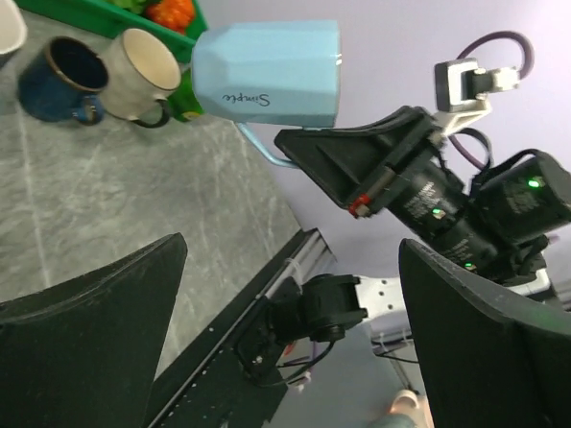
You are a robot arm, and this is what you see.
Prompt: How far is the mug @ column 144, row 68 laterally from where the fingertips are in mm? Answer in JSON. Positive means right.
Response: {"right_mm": -196}

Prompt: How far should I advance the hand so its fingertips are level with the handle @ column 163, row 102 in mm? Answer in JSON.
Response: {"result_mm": 312}

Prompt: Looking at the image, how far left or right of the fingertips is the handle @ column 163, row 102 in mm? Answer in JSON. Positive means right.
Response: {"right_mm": -178}

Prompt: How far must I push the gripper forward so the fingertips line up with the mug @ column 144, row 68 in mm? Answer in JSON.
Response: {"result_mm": 330}

